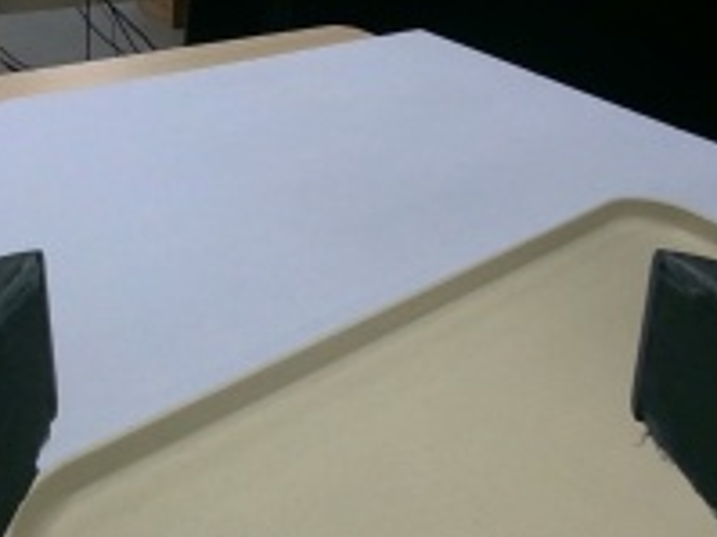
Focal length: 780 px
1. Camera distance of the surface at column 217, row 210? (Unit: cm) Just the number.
39.9
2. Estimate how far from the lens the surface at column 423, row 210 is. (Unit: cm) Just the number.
43.4
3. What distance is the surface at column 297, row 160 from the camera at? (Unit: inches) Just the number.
18.2
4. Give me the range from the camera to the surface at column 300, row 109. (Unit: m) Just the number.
0.531
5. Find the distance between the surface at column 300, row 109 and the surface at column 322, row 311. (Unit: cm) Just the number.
23.1
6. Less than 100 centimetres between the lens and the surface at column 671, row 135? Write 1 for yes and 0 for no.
1
